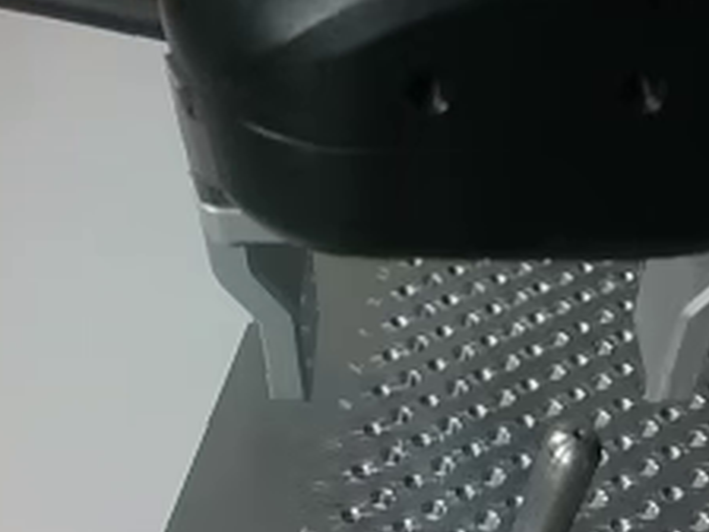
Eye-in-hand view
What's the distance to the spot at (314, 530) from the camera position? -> 34.3cm.
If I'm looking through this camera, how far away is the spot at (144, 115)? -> 51.4cm.
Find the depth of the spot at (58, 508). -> 34.4cm.
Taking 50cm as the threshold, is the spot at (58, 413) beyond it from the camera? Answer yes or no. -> No.
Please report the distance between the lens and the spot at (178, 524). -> 34.1cm.
